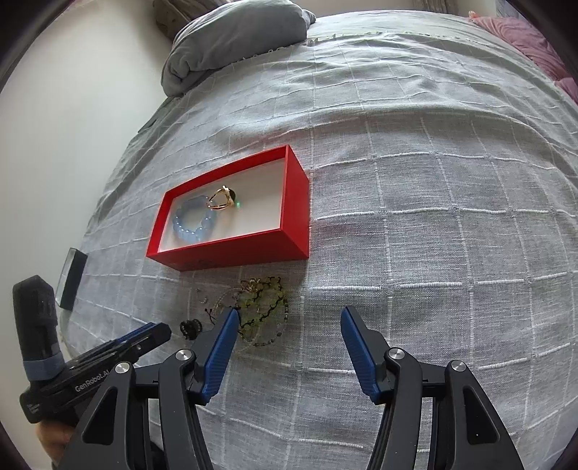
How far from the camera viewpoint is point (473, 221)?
15.1 cm

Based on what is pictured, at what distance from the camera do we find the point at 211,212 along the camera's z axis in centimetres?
21.7

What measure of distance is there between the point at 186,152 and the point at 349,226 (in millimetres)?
374

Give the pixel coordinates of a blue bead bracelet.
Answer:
(193, 221)

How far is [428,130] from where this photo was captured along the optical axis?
19.8 cm

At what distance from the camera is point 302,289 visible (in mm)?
192

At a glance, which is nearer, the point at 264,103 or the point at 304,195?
the point at 304,195

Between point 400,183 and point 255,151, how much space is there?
7.90 inches

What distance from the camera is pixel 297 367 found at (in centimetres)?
17.1

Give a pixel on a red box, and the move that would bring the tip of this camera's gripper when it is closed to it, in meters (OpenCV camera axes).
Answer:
(231, 250), offset (-0.052, -0.040, 0.061)

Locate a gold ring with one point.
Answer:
(222, 199)

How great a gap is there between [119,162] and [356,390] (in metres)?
0.95

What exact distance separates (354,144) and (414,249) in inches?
5.52

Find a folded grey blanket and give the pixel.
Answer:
[235, 43]

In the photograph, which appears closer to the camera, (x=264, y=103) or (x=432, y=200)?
(x=432, y=200)

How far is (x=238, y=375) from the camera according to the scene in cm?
18.6

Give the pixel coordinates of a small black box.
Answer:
(72,280)

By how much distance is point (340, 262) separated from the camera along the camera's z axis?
189 mm

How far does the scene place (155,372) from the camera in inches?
2.66

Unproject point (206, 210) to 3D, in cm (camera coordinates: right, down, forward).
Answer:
(-8.9, -4.7, 22.2)

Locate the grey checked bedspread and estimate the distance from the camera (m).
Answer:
(434, 217), 0.168 m

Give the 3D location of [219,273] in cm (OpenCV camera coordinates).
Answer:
(-7.8, 2.1, 23.7)

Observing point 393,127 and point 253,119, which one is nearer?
point 393,127
